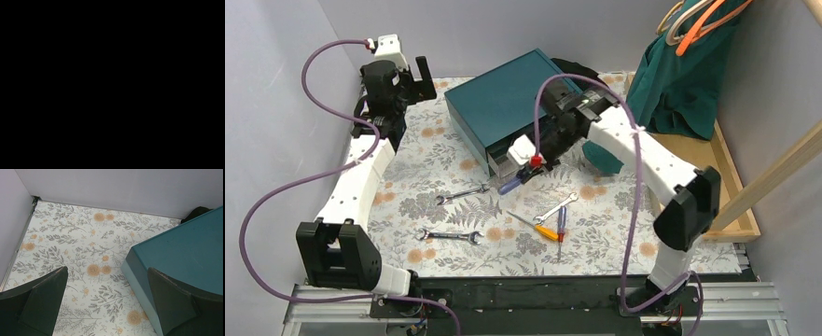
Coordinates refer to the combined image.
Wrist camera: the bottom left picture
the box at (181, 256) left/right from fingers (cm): 16 to the right
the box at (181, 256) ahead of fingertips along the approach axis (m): 0.10
